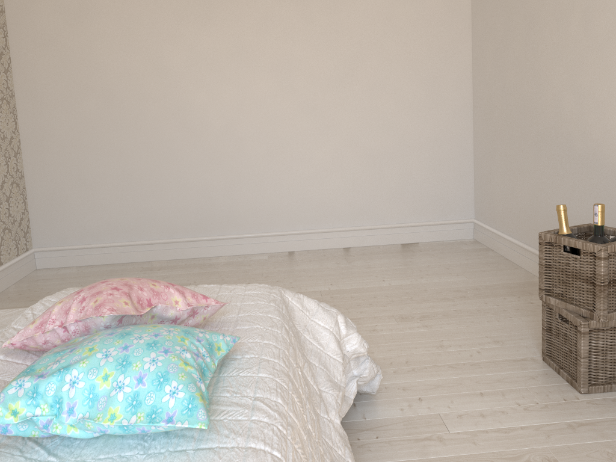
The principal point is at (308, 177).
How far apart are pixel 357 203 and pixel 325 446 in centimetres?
293

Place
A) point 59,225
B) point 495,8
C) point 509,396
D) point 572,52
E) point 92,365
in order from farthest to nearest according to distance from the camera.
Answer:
point 59,225 > point 495,8 > point 572,52 > point 509,396 > point 92,365

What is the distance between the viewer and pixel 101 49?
3785 millimetres

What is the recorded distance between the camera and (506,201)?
11.6 ft

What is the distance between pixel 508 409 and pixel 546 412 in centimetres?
12

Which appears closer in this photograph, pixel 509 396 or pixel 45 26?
pixel 509 396

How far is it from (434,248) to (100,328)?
314 cm

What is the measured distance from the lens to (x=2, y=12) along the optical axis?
3.67 meters

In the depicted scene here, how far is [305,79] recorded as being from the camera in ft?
12.8

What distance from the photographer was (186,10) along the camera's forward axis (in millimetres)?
3797

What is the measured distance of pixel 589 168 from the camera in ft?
8.50

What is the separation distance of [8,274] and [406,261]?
8.71ft

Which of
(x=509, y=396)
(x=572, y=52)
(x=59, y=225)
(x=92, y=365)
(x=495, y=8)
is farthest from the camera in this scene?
(x=59, y=225)

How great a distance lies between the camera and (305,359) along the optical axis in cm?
142

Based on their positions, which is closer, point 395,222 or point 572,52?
point 572,52

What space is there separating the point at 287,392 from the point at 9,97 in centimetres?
346

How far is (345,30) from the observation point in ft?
12.8

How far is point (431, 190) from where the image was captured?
4078 millimetres

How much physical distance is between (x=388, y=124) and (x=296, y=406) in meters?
3.10

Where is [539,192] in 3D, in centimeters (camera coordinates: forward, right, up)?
(310, 135, -9)

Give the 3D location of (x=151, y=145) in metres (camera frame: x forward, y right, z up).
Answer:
(3.89, -1.15, 0.23)

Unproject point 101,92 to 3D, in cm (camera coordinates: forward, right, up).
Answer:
(382, -149, 61)
